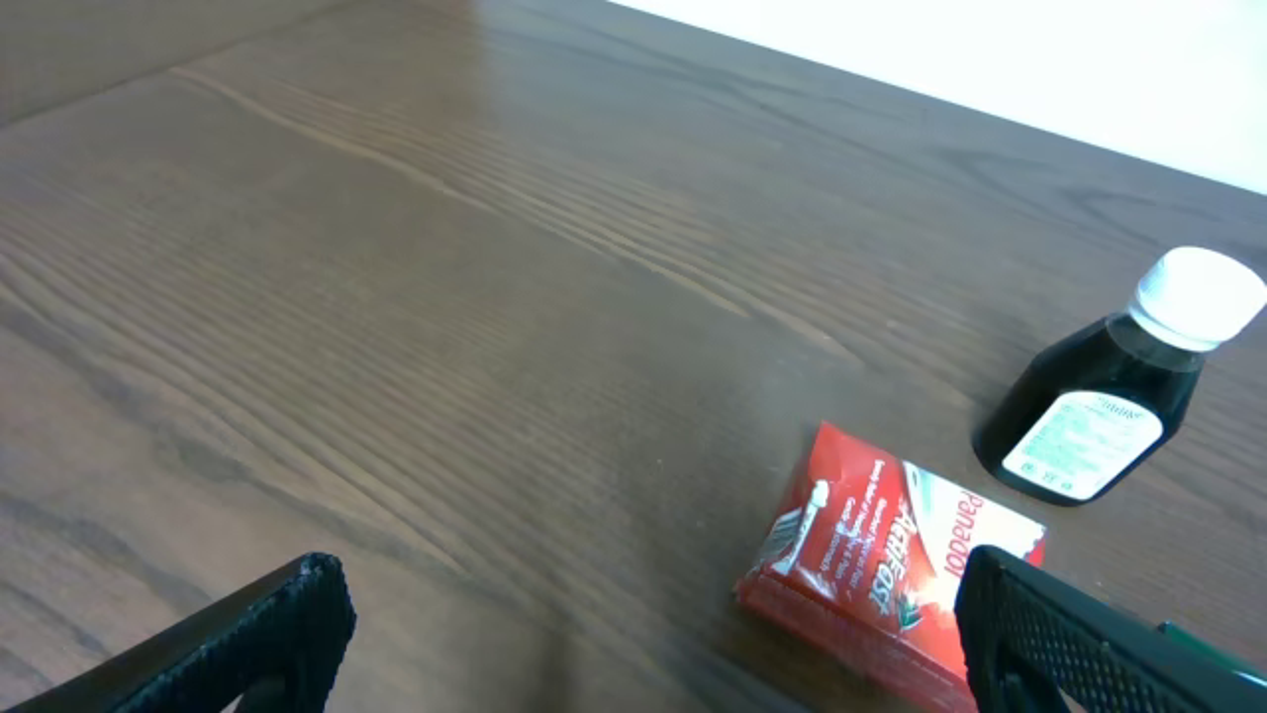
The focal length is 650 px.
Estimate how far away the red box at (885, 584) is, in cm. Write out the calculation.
Physical size ≈ 7.3 cm
Endpoints: (848, 664), (937, 476)
Size in the image = sqrt((937 - 848)^2 + (664 - 476)^2) = 208 px
Distance from the camera = focal length * physical size / size in the image = 650 * 7.3 / 208 = 22.8 cm
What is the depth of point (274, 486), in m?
0.244
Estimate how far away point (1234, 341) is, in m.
0.355
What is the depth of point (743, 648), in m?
0.218
